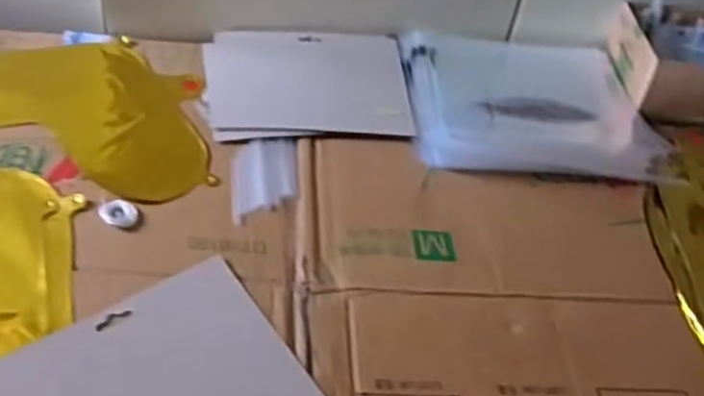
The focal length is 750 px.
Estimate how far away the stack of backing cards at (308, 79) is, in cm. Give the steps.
Opposite edges: (205, 91), (407, 89)
Physical size ≈ 21.1 cm
Size in the image = √((407 - 205)² + (91 - 89)²) = 202 px
Distance = focal length × physical size / size in the image = 750 × 21.1 / 202 = 78.3 cm
